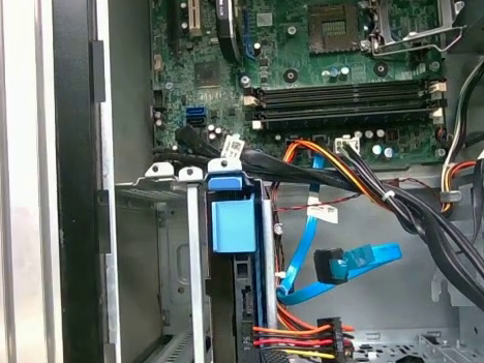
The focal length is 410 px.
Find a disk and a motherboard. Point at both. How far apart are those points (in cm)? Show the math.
Disk: at (235, 230), depth ~ 20.8 cm
Motherboard: at (320, 52), depth ~ 34.4 cm
Offset in the image plane ~ 16.0 cm
Depth offset = 34.4 - 20.8 = 13.6 cm
Total distance = sqrt(offset in the image plane**2 + depth offset**2) = sqrt(16.0**2 + 13.6**2) = 21.0 cm
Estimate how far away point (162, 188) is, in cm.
23.9
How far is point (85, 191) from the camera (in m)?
0.199
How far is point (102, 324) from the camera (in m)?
0.201
